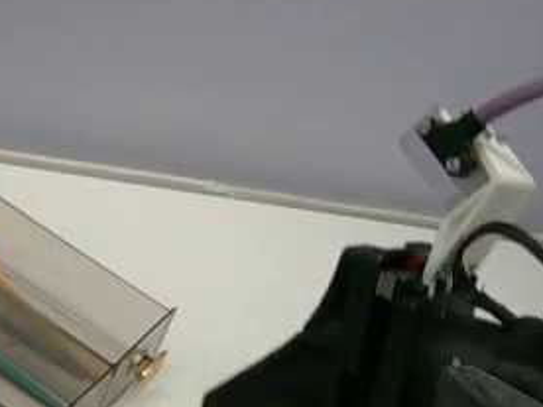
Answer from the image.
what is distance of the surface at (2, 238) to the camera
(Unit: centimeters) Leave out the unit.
61.1
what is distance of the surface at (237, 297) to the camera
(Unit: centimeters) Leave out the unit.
71.2
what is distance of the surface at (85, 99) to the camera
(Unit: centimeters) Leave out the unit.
76.0
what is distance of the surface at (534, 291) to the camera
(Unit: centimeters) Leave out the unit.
94.3
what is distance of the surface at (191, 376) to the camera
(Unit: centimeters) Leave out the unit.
60.8
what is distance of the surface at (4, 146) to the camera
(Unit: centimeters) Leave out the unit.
76.5
